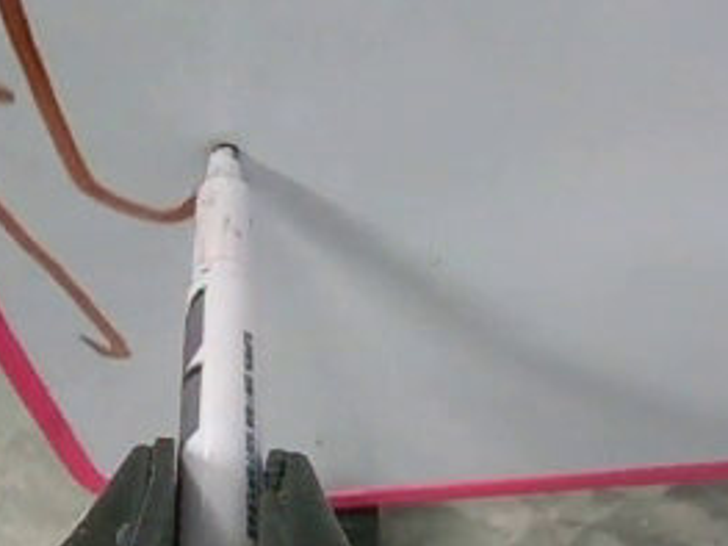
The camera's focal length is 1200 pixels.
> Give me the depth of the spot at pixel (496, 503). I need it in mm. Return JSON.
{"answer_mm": 289}
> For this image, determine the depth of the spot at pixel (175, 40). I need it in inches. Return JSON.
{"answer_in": 6.4}
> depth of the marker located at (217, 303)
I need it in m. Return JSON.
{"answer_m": 0.156}
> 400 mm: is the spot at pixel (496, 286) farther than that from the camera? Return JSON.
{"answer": false}
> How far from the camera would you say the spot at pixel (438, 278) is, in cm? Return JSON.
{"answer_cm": 20.6}
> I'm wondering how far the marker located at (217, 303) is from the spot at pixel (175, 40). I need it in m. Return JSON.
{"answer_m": 0.036}
